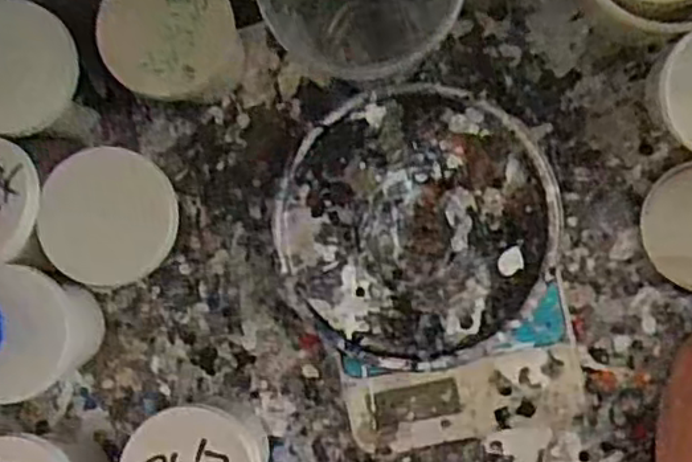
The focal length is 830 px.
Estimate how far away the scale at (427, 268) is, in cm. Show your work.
Endpoints: (424, 82), (424, 447)
Physical size ≈ 20.4 cm
Size in pixels = 447 - 82 = 365 px
Distance = focal length × physical size / size in pixels = 830 × 20.4 / 365 = 46.4 cm
